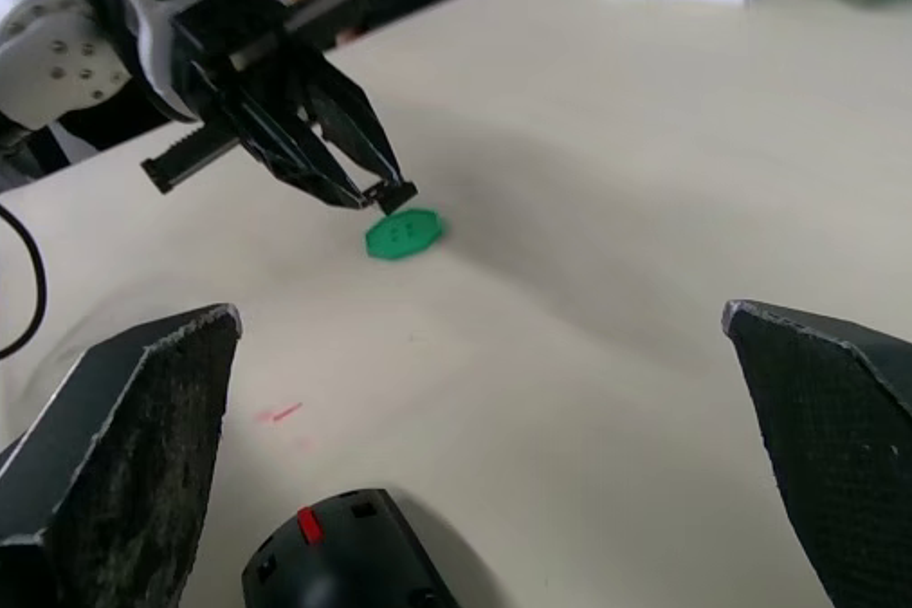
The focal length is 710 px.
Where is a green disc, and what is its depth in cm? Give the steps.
Position in the image: (404, 233)
Edges: (365, 246), (442, 221)
Size in pixels = √((442 − 365)² + (246 − 221)²) = 81 px
True size ≈ 4.7 cm
Depth = focal length × true size ÷ size in pixels = 710 × 4.7 ÷ 81 = 41.2 cm
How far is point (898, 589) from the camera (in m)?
0.067
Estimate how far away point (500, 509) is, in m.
0.248
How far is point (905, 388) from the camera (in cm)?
6.8
